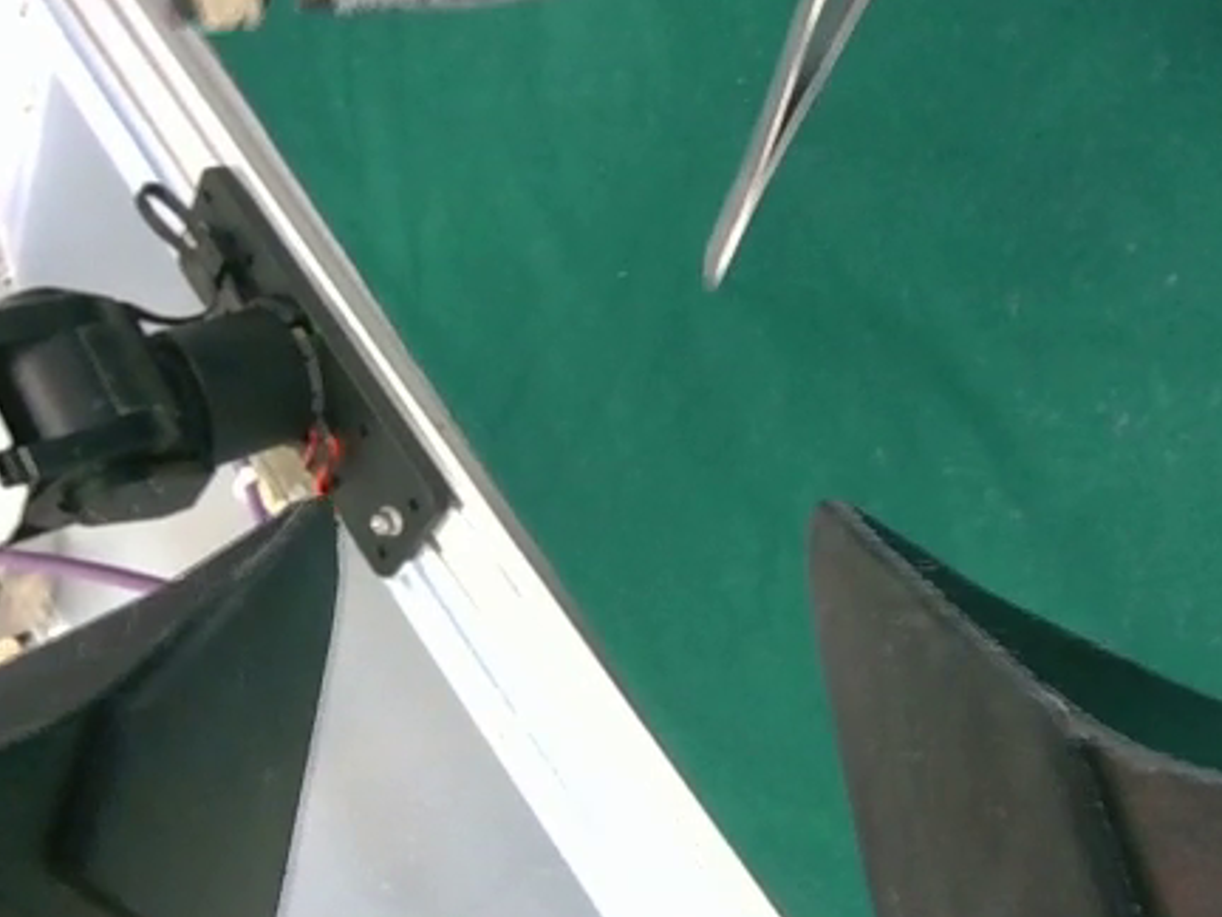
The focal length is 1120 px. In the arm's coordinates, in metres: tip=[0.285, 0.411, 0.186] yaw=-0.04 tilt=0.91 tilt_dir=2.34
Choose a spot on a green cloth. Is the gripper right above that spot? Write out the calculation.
Green cloth: pixel (1090, 298)
Going straight down, the gripper lands at: (1055, 312)
Error right in the picture ~ 0.008 m
Error up in the picture ~ 0.004 m
Picture right, in the arm's axes = (cos(yaw), sin(yaw)) = (cos(-0.04), sin(-0.04)) = (0.999, -0.040)
Picture up, in the arm's axes = (-sin(yaw), cos(yaw)) = (0.040, 0.999)
Move = error right * picture right + error up * picture up = 0.008 * (0.999, -0.040) + 0.004 * (0.040, 0.999) = (0.008, 0.004) m
Target = tip + move = (0.285, 0.411) + (0.008, 0.004) = (0.293, 0.415) m
Distance to move = sqrt(0.008**2 + 0.004**2) = 0.009 m
Lined up (within 0.02 m)? 0.009 < 0.02, so yes
